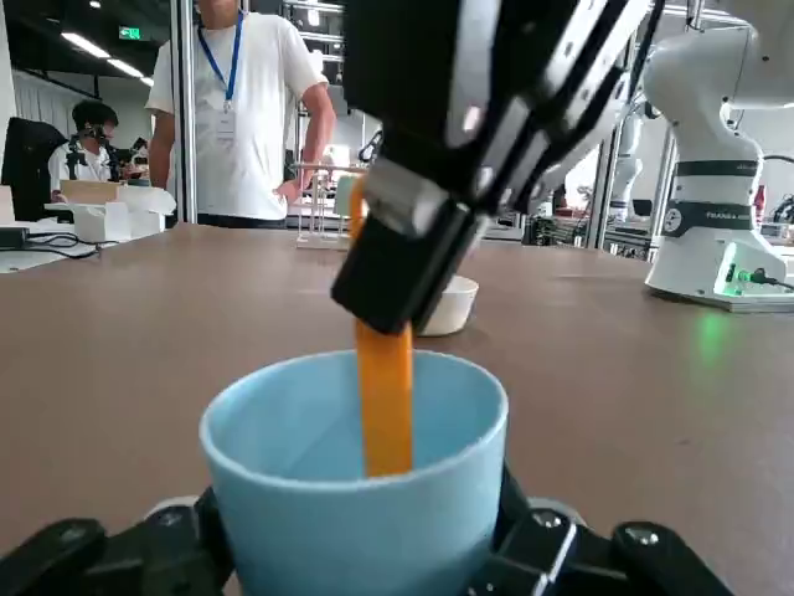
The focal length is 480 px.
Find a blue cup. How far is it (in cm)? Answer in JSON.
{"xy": [354, 497], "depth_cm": 8.3}
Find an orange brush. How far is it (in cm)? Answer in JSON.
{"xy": [383, 397], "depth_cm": 13.2}
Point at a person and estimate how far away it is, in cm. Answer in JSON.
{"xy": [242, 112], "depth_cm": 146.3}
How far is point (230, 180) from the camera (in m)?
1.508
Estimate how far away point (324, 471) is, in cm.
14.5
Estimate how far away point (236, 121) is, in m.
1.466
